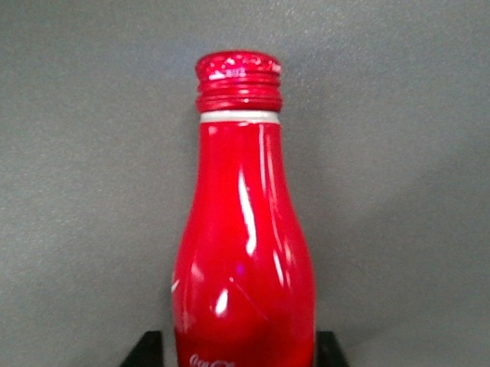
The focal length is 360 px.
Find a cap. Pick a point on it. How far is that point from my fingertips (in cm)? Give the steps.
Where the fingertips would meet: pixel (235, 345), depth: about 15.5 cm
Cap: pixel (238, 69), depth: about 11.2 cm
Ahead = object depth - fingertip depth = 11.2 - 15.5 = -4.3 cm
Right of the fingertips: about 0.4 cm
Down from the fingertips: about -10.2 cm
Straight-line distance = sqrt(ahead^2 + right^2 + down^2) = sqrt((-4.3)^2 + 0.4^2 + (-10.2)^2) = 11.1 cm
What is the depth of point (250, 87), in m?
0.114
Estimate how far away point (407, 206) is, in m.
0.153
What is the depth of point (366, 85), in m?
0.143
